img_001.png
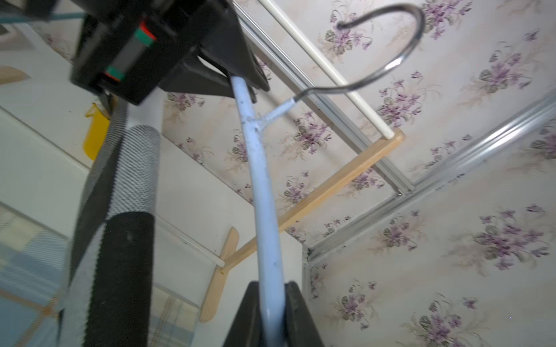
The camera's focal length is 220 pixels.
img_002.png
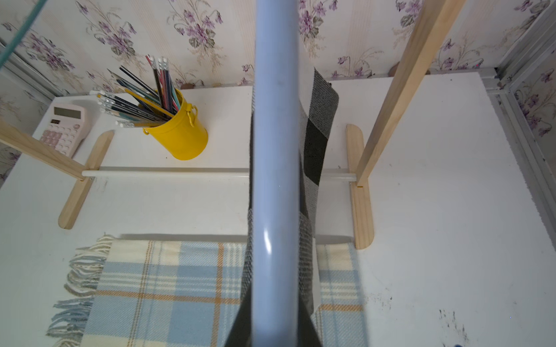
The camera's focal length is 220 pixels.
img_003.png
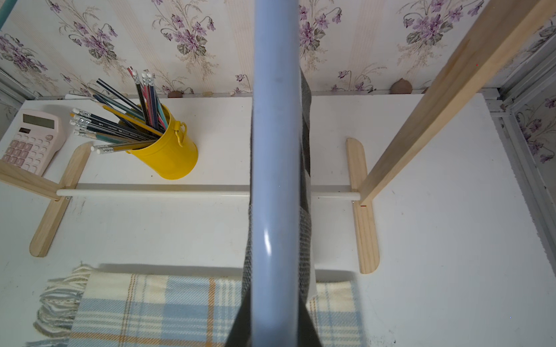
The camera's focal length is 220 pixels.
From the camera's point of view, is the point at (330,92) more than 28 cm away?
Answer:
Yes.
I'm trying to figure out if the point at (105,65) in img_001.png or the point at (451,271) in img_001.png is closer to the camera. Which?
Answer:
The point at (105,65) in img_001.png.
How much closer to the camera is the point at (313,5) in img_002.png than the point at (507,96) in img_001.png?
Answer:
12.4 cm.
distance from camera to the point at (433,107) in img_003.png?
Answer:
Around 17.4 cm.
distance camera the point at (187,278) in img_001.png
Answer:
Around 47.0 cm.
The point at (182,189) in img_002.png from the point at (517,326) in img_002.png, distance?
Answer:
Around 56.0 cm.
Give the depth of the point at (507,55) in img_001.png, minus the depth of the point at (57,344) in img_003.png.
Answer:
16.8 cm.
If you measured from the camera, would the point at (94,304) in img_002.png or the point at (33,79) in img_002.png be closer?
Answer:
The point at (94,304) in img_002.png.
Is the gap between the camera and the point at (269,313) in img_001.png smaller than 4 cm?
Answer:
No.
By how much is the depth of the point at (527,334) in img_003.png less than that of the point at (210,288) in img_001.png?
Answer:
16.2 cm.
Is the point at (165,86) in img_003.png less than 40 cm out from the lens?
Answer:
No.
